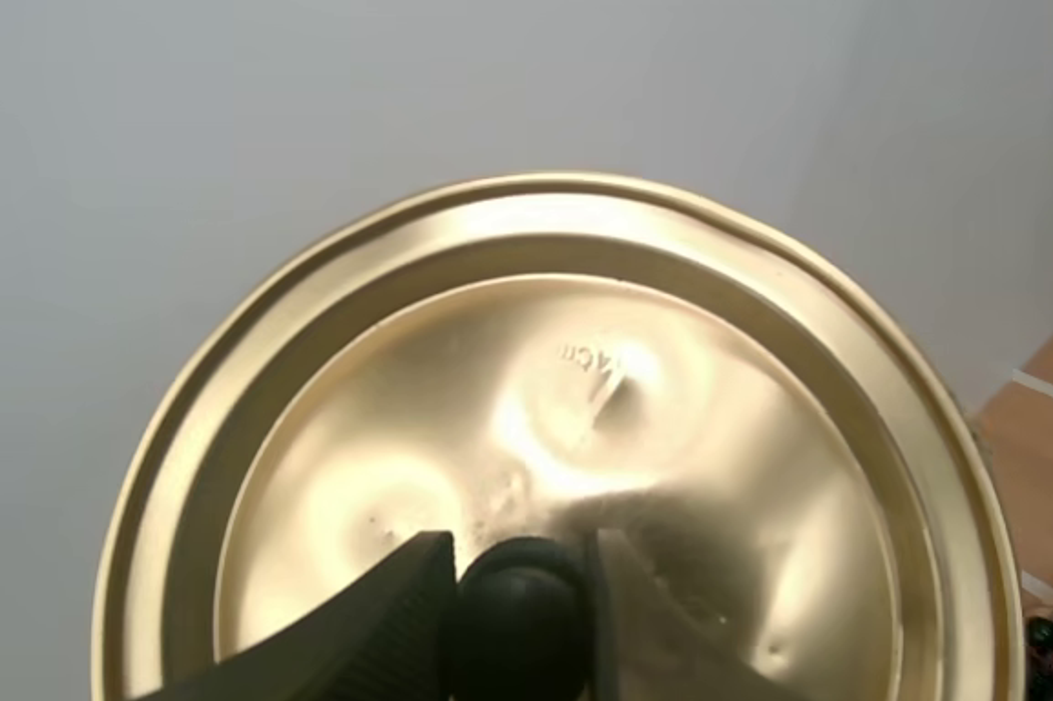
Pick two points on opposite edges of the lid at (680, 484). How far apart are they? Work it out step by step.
Actual size ~ 16.1 cm
Edge pixels: (155, 416), (1002, 526)
Apparent size = sqrt((1002 - 155)**2 + (526 - 416)**2) = 854 px
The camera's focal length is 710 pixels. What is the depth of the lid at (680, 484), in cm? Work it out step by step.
Distance = focal length * actual size / apparent size = 710 * 16.1 / 854 = 13.4 cm
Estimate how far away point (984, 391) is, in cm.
63.6
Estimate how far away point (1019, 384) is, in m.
0.64
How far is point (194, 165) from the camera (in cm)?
25.6
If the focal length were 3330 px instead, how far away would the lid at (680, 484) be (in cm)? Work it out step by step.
Distance = focal length * actual size / apparent size = 3330 * 16.1 / 854 = 62.8 cm
